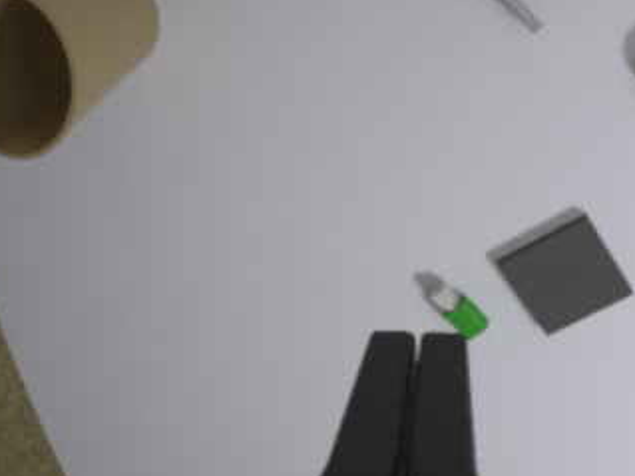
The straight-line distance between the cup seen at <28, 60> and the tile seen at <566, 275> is 35.1 centimeters.
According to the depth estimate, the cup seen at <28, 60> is 38.6 centimeters from the camera.
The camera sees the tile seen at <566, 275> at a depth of 41.8 centimeters.
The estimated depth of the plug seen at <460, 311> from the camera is 44.2 centimeters.
